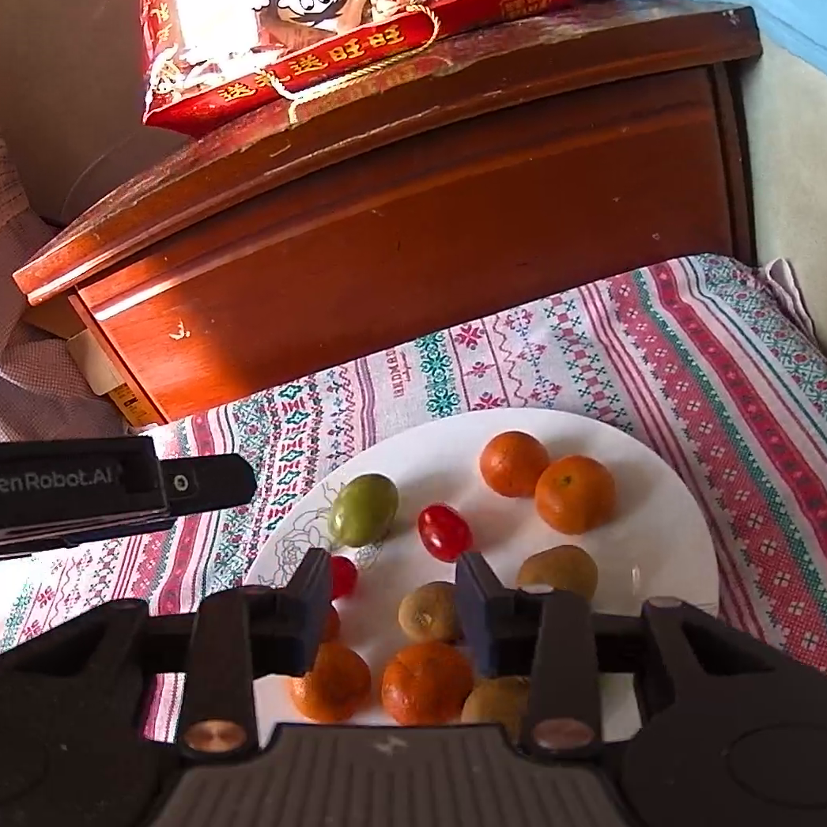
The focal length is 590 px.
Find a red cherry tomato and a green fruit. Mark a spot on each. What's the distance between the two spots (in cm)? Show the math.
Red cherry tomato: at (446, 537), depth ≈ 24.1 cm
Green fruit: at (363, 512), depth ≈ 25.8 cm
Offset in the image plane ≈ 3.6 cm
Depth offset = 25.8 - 24.1 = 1.7 cm
Distance = √(offset in the image plane² + depth offset²) = √(3.6² + 1.7²) = 4.0 cm
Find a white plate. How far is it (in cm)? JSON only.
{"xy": [657, 534], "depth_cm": 21.1}
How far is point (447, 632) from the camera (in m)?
0.202
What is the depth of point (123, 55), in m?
0.591
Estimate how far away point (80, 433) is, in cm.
59.1
